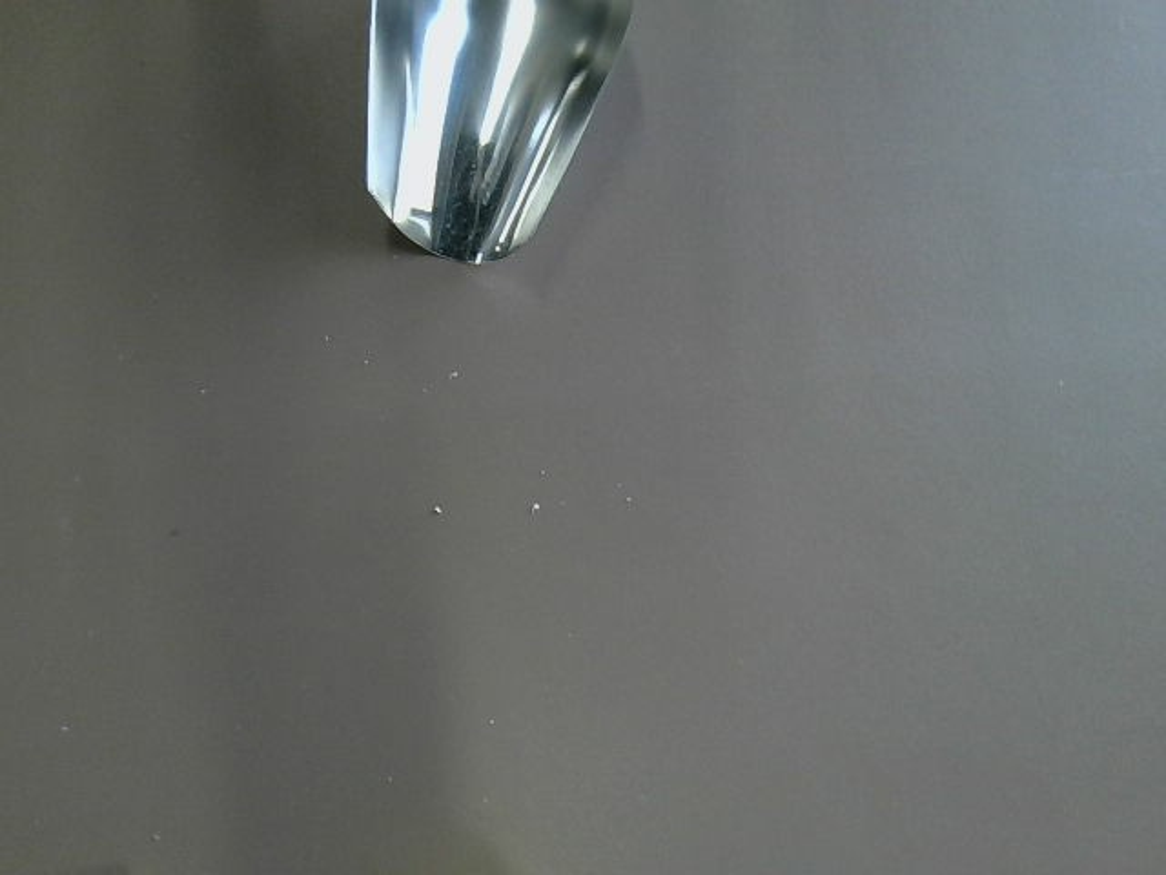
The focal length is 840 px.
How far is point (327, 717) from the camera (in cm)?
33.9
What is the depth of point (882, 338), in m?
0.348
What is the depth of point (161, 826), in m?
0.336
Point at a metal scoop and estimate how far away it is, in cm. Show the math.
Location: (483, 86)
Endpoints: (368, 132), (582, 132)
Size in the image = 582 - 368 = 214 px
True size ≈ 8.2 cm
Distance from the camera = focal length × true size / size in the image = 840 × 8.2 / 214 = 32.2 cm
